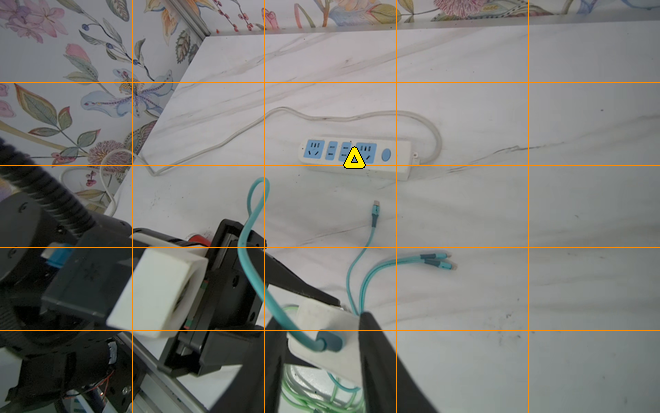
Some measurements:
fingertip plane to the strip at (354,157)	29.8 centimeters
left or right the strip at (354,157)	Right
